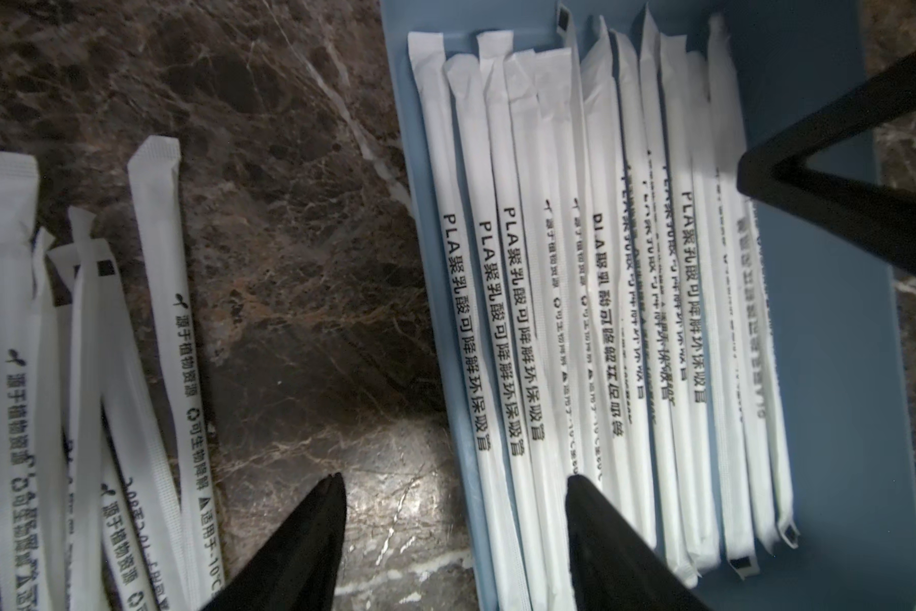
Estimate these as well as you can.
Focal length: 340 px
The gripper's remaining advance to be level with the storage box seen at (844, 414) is 4.7 cm.
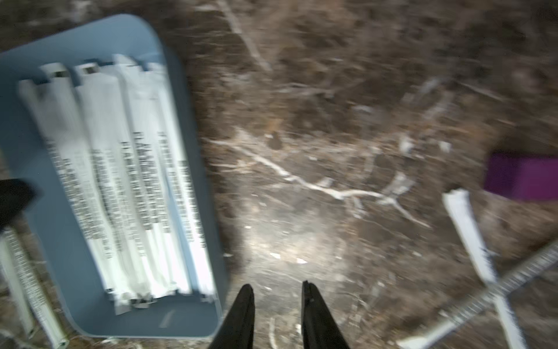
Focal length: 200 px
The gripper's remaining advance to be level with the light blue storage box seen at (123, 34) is 12.6 cm.
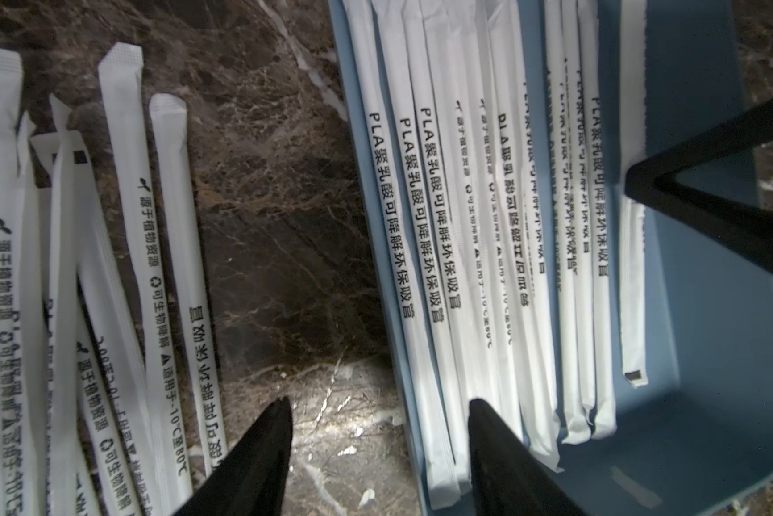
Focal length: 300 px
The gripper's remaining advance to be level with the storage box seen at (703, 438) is 3.4 cm.
